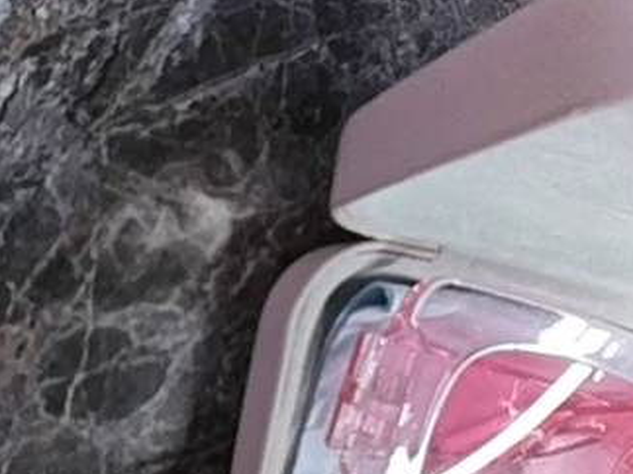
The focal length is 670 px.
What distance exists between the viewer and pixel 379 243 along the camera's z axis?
0.104 m

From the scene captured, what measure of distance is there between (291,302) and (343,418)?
0.020 m

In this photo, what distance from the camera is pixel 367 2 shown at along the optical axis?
12.1 centimetres

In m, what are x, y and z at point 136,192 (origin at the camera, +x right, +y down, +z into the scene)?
(-0.027, -0.007, 0.100)

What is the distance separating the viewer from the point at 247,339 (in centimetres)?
10.7

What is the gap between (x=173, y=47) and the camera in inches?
4.08

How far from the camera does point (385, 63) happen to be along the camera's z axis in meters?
0.122

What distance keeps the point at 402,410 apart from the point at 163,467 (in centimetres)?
3.9

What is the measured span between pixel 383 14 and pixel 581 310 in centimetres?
6.7

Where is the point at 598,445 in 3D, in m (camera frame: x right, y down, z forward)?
(0.057, 0.041, 0.122)

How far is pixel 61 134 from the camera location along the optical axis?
9.5 centimetres

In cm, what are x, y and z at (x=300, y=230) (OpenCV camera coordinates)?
(-0.3, -0.1, 11.2)

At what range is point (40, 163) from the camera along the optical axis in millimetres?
93

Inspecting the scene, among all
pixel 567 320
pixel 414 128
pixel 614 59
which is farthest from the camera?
pixel 567 320

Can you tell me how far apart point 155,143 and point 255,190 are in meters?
0.018

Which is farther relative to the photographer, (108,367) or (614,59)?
(108,367)

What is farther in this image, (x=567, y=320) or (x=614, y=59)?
(x=567, y=320)

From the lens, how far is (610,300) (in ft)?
0.407

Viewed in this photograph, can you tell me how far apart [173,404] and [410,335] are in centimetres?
3.9

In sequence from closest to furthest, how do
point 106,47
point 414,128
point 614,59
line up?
point 614,59, point 414,128, point 106,47

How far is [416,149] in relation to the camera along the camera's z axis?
7.8 cm

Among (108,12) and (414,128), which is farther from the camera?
(108,12)
